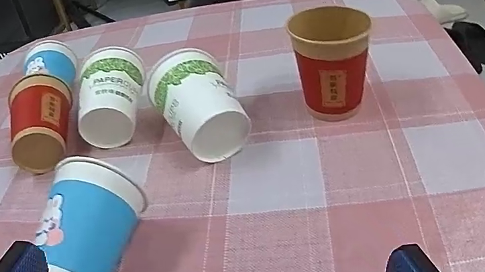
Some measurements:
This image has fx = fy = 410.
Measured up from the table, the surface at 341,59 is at 7 centimetres.
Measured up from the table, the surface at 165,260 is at 0 centimetres.
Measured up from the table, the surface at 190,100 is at 6 centimetres.
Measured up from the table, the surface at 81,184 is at 7 centimetres.
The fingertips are 13 centimetres off the table.
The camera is 23 centimetres above the table.
